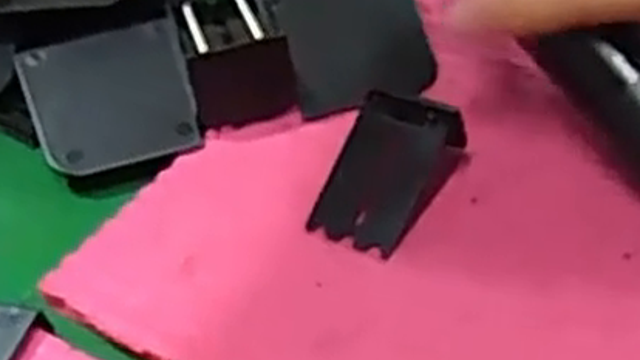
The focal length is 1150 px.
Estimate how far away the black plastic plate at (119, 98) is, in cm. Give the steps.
Endpoints: (32, 121), (189, 80)
Actual span ≈ 6.5 cm
Span in pixels = √((189 - 32)² + (121 - 80)²) = 162 px
Distance = focal length · actual span / span in pixels = 1150 · 6.5 / 162 = 46.1 cm
